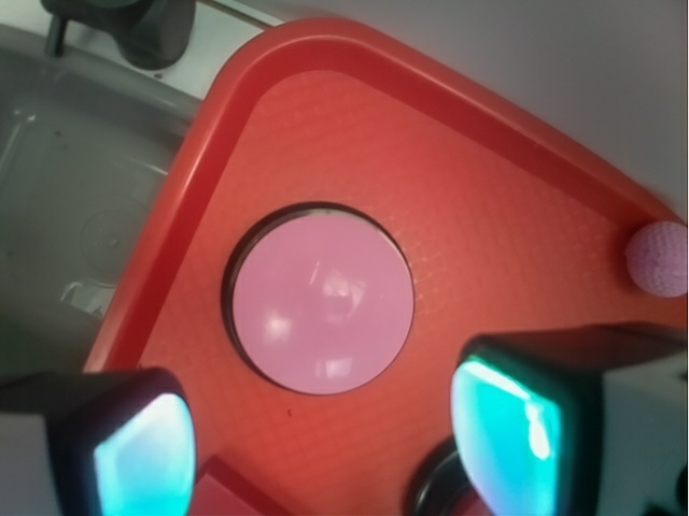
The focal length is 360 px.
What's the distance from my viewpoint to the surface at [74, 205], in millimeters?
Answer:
About 214 mm from the camera.
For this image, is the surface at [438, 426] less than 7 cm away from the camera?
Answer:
no
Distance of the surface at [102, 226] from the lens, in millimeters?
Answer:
The camera is 216 mm from the surface at [102, 226].
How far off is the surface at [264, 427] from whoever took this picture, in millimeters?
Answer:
Close to 166 mm.
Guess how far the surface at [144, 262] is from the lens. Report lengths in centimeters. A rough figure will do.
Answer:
Estimated at 14 cm.
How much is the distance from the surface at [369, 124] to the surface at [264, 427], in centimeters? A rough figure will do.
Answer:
Approximately 15 cm.
